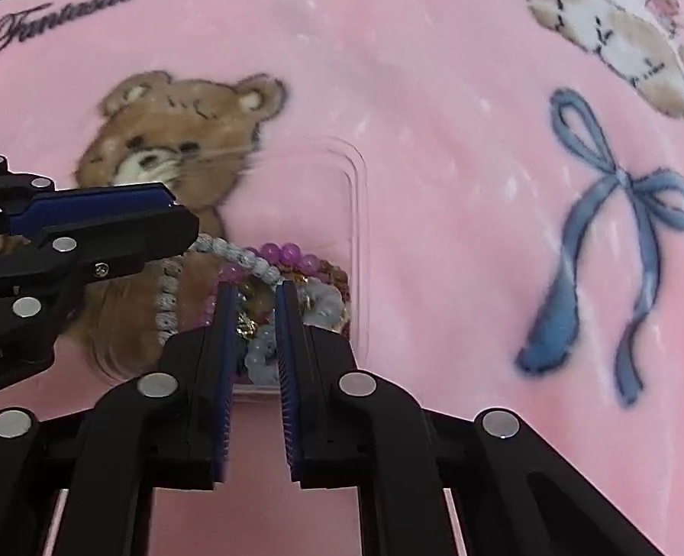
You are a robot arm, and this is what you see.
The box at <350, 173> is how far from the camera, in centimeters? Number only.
25.6
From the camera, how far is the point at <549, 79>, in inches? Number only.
11.3
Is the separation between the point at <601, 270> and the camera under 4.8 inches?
No.
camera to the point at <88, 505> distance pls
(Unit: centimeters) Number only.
5.3
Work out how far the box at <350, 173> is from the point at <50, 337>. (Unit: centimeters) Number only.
19.1
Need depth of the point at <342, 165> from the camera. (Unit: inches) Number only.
10.2
